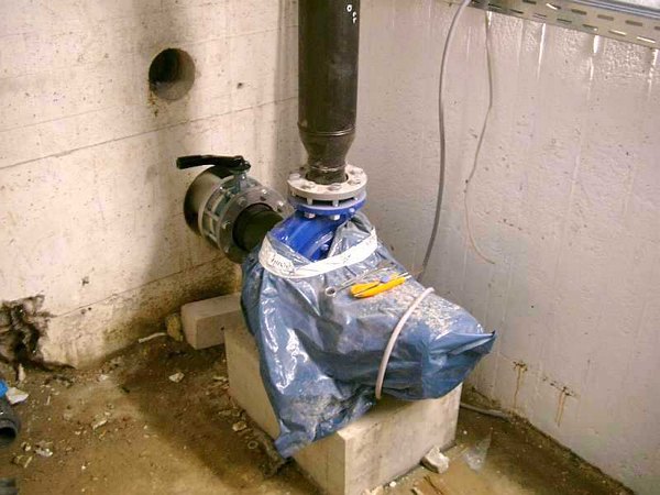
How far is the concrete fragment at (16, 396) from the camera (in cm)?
237.0
